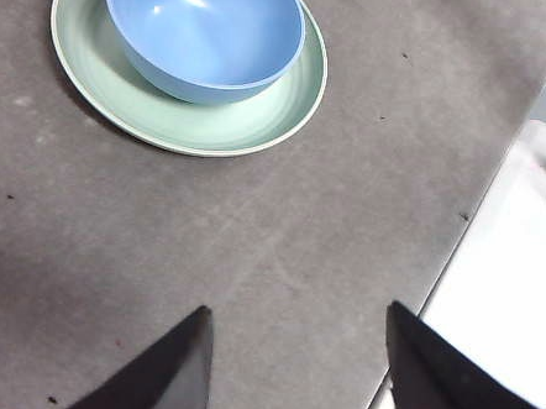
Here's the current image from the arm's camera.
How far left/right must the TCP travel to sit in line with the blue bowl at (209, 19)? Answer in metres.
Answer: Roughly 0.074 metres to the left.
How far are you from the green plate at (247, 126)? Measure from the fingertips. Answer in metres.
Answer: 0.303 metres in a straight line.
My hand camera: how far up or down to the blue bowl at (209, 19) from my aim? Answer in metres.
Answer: The blue bowl at (209, 19) is 0.039 metres up.
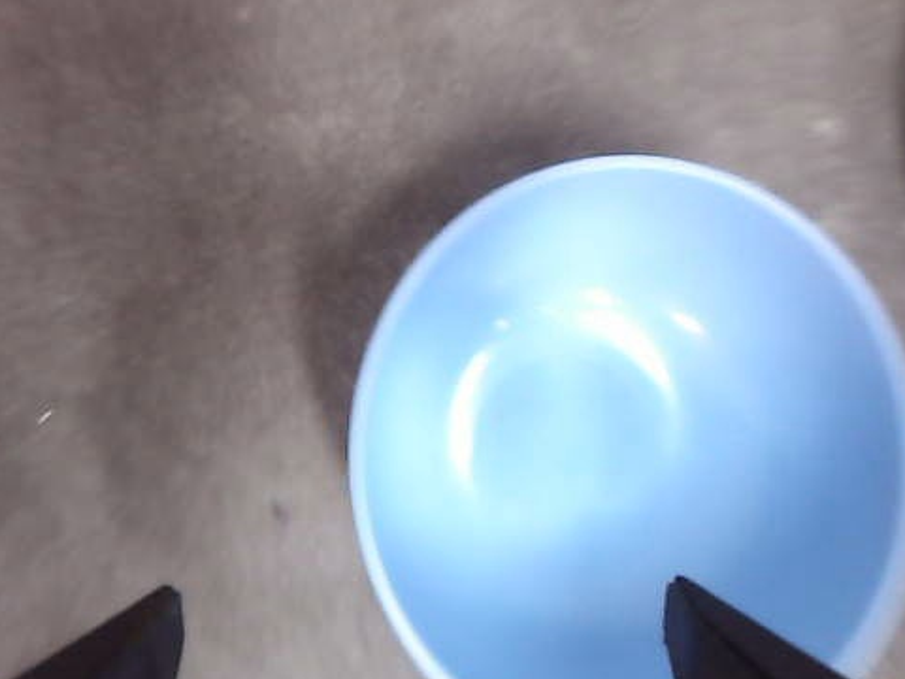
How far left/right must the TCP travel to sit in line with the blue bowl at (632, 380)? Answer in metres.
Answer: Roughly 0.056 metres to the right.
